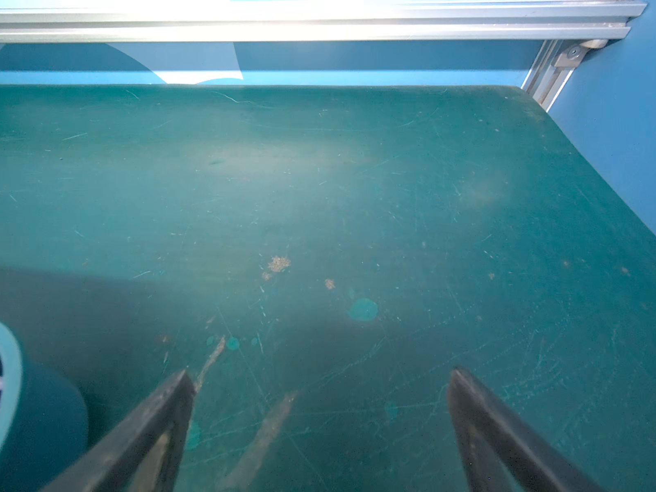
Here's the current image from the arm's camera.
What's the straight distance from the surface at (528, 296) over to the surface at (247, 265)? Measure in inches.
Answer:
8.1 inches
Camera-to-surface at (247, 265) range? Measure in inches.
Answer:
8.2 inches
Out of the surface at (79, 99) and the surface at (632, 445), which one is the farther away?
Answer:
the surface at (79, 99)
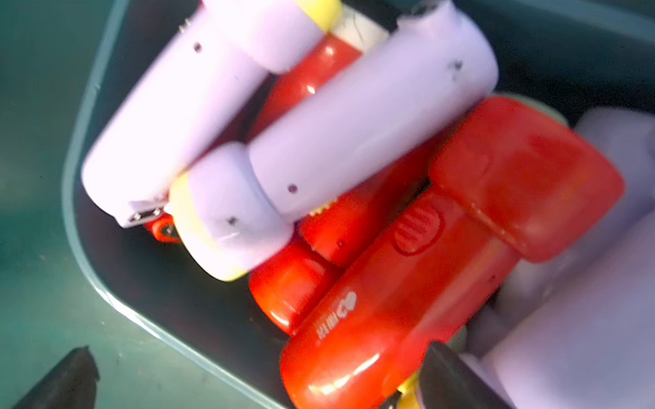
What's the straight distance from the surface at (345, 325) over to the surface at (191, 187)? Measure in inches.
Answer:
2.8 inches
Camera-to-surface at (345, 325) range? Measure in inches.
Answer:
5.5 inches
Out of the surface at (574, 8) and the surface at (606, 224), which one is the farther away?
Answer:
the surface at (606, 224)
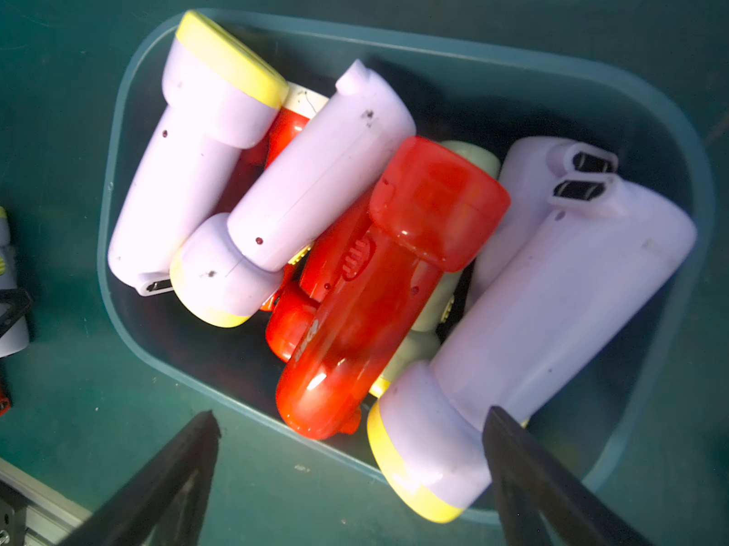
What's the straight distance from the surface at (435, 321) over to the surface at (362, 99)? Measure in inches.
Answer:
3.8 inches
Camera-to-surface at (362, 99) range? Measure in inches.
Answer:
4.5 inches
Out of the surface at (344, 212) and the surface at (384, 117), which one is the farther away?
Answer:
the surface at (344, 212)
